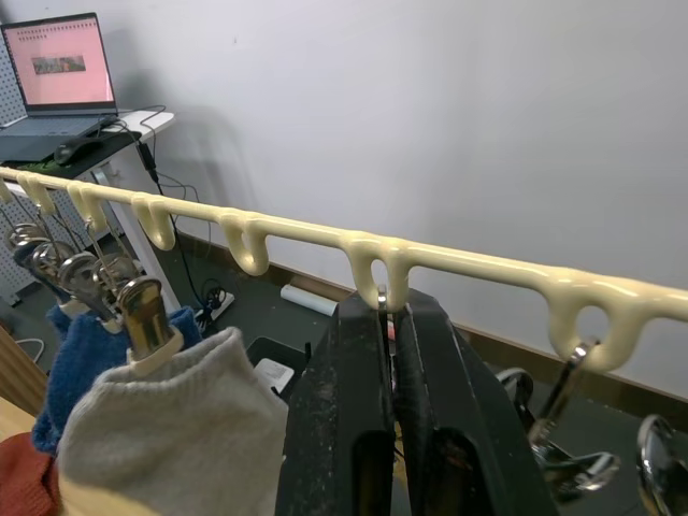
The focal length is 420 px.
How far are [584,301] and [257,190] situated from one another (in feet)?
3.840

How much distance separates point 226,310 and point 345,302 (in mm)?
1316

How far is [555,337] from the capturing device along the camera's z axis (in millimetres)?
79

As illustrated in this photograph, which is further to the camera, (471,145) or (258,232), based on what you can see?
(471,145)

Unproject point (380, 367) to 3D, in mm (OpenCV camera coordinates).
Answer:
(5, 18, 68)

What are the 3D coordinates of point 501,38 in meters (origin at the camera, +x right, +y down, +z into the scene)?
(0.259, -0.364, 0.694)

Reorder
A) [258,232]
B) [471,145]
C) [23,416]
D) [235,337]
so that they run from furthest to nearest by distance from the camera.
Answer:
[471,145]
[23,416]
[235,337]
[258,232]

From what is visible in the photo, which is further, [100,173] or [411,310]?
[100,173]

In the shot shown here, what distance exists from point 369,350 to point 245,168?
3.785 feet

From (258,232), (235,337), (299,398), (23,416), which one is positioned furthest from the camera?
(23,416)

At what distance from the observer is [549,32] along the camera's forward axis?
2.163 ft

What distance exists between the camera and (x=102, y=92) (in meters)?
1.066

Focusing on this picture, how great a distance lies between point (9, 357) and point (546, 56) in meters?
0.851

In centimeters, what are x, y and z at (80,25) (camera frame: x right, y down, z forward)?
(-66.1, -57.3, 102.6)

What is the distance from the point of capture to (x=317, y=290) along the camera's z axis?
1300 millimetres

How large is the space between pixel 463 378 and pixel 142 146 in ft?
3.448

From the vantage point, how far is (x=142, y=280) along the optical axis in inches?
5.95

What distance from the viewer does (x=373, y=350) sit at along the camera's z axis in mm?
71

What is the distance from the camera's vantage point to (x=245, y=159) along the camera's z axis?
3.736ft

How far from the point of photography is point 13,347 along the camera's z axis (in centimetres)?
45.7

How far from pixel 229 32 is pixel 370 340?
1.024 meters

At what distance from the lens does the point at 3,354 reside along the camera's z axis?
44.7cm

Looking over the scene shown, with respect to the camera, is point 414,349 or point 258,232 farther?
point 258,232
